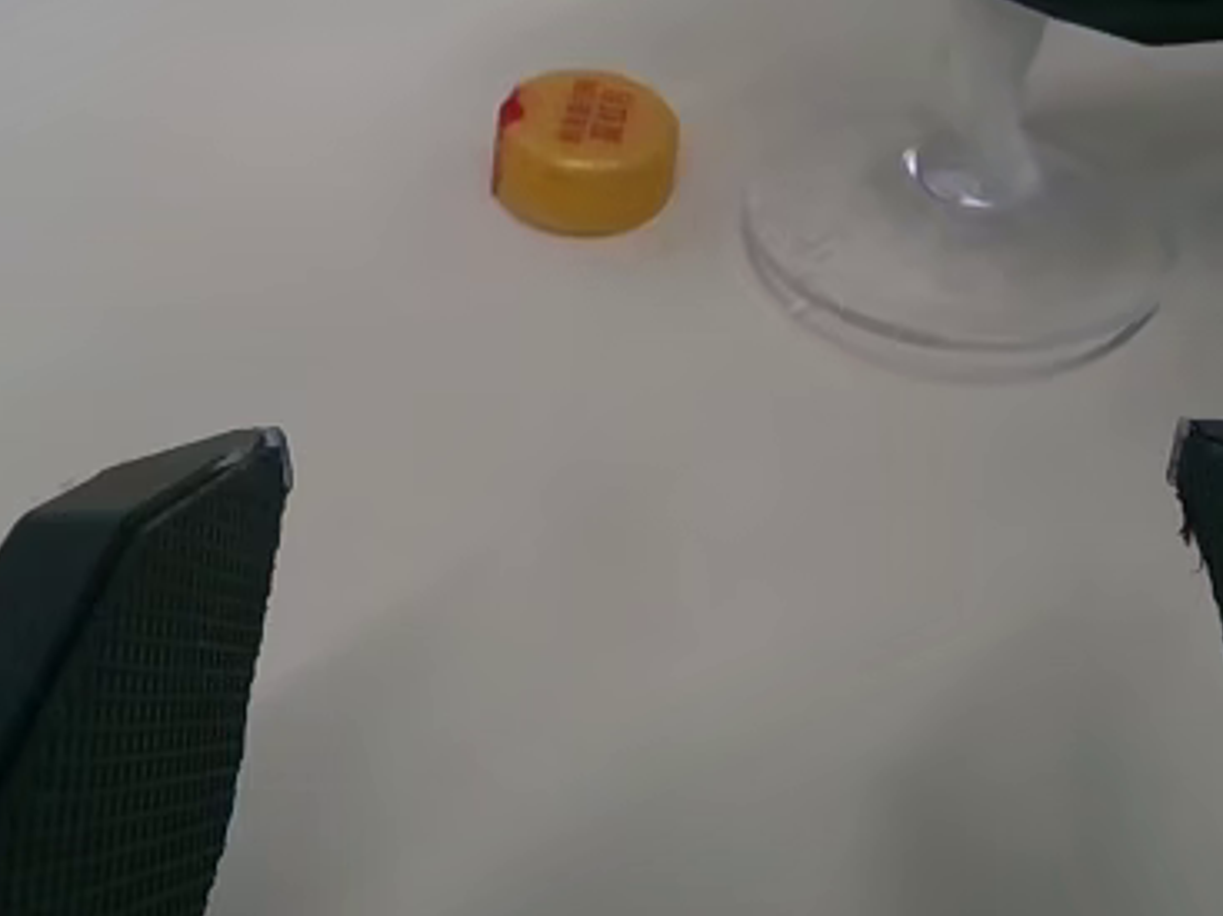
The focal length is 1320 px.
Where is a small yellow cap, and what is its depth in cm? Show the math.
Pixel: (584, 144)
Opposite edges: (494, 153), (674, 153)
Size in pixels = 674 - 494 = 180 px
Actual size ≈ 2.8 cm
Depth = focal length × actual size / size in pixels = 1320 × 2.8 / 180 = 20.5 cm
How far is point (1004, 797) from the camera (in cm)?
14.1
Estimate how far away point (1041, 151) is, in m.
0.23
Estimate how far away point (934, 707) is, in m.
0.15
